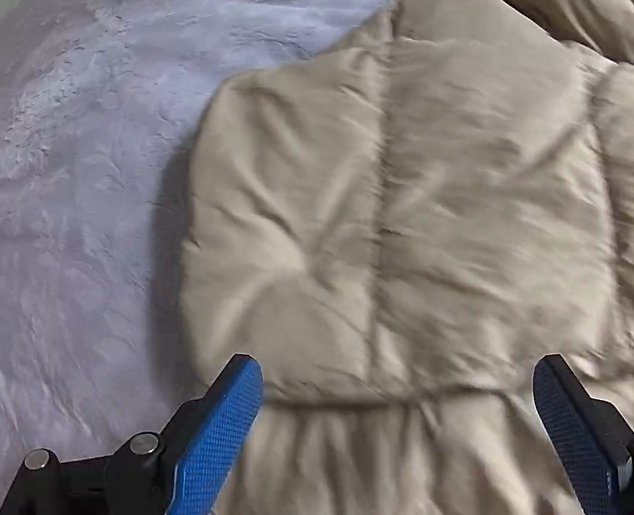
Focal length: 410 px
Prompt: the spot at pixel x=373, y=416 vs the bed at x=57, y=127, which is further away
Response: the bed at x=57, y=127

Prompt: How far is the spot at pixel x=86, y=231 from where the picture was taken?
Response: approximately 25.8 centimeters

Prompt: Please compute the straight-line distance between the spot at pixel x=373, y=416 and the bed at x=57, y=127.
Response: approximately 36.6 centimeters

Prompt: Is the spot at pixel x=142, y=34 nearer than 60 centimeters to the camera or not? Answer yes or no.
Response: yes

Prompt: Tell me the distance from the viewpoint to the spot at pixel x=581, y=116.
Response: approximately 14.4 centimeters

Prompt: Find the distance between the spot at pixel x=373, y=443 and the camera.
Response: approximately 14.7 centimeters

